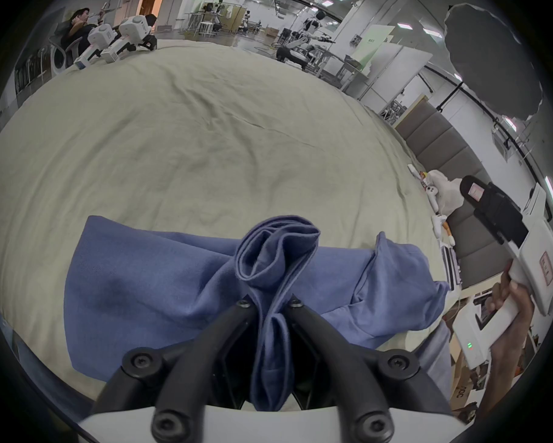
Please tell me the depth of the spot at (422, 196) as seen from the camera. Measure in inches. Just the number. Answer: 20.3
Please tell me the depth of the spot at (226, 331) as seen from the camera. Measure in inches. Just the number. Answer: 2.5
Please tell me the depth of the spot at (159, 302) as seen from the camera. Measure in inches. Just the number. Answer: 3.8
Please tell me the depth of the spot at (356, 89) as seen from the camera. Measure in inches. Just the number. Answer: 106.0
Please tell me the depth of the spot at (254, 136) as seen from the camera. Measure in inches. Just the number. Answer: 9.0
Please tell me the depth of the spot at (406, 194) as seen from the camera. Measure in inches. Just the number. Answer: 16.3
